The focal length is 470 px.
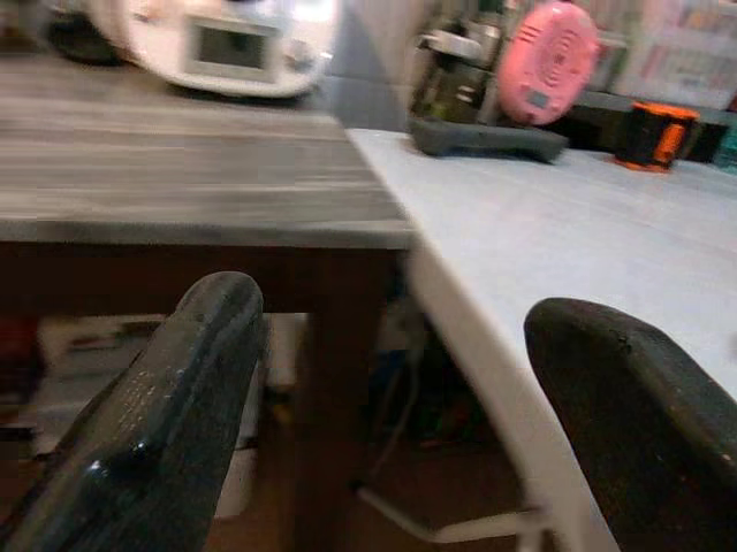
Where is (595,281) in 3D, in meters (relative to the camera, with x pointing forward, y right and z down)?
(0.317, 0.151, 0.003)

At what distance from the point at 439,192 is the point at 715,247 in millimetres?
251

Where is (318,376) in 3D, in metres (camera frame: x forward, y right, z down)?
(0.425, -0.050, 0.090)

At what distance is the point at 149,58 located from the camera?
596 millimetres

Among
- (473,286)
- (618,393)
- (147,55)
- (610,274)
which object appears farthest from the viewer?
(147,55)

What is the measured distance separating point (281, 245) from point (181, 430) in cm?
27.0

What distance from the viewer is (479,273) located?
0.303 meters

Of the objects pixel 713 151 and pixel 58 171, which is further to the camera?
pixel 713 151

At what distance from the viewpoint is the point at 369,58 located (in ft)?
3.089

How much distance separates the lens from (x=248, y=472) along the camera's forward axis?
2.748 feet

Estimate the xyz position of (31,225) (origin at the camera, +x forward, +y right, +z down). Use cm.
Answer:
(28.1, -20.6, -3.1)

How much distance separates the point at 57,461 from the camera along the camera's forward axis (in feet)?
0.183

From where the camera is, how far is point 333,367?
1.378ft

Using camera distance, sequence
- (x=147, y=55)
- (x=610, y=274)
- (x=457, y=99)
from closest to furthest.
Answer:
(x=610, y=274) < (x=147, y=55) < (x=457, y=99)

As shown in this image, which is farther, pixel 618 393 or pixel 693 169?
pixel 693 169

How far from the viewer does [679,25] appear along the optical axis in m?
0.667

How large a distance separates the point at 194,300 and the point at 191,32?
0.650 meters

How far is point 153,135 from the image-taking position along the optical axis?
460mm

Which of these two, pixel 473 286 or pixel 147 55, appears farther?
pixel 147 55

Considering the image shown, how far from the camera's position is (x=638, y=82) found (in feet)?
2.319

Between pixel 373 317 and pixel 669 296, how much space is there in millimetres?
213

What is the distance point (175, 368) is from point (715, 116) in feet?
3.118

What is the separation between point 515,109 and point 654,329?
61.6 cm
